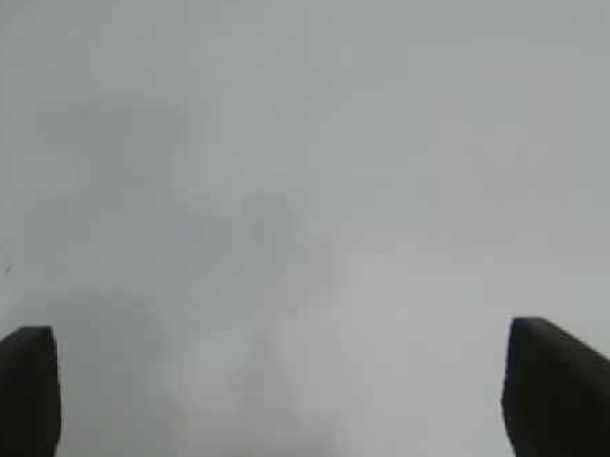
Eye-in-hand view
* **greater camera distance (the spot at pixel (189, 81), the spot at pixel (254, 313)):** spot at pixel (189, 81)
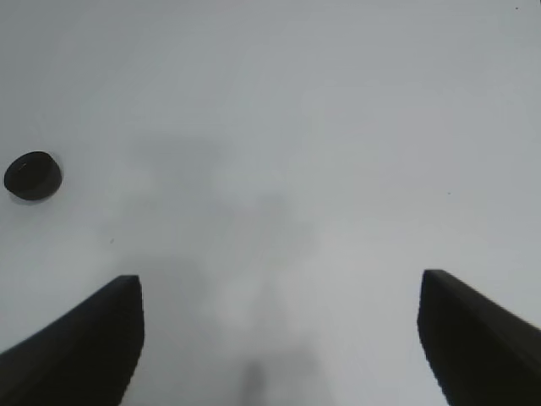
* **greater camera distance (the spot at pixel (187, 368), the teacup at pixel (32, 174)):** teacup at pixel (32, 174)
